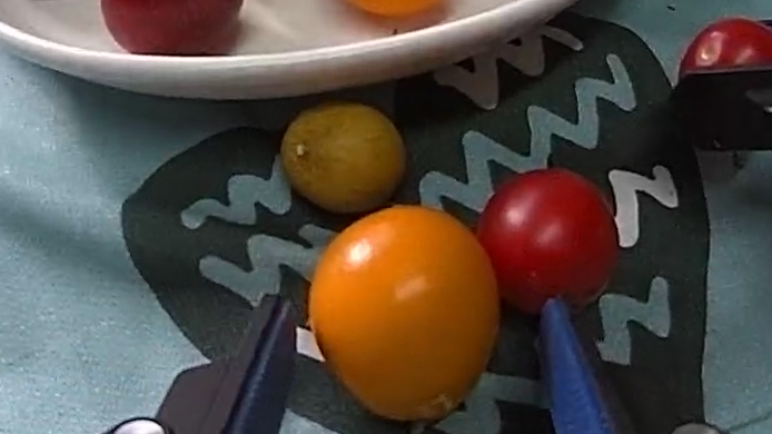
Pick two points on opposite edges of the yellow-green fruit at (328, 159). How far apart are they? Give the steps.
Physical span ~ 2.8 cm
Endpoints: (279, 159), (406, 159)
Span in the image = 406 - 279 = 127 px
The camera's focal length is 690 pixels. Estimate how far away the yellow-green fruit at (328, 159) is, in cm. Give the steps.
Distance from the camera = focal length * physical span / span in the image = 690 * 2.8 / 127 = 15.2 cm
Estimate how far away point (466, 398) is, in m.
0.130
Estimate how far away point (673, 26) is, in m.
0.199
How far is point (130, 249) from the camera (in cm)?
14.5
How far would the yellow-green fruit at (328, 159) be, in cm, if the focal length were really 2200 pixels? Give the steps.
Distance from the camera = focal length * physical span / span in the image = 2200 * 2.8 / 127 = 48.5 cm
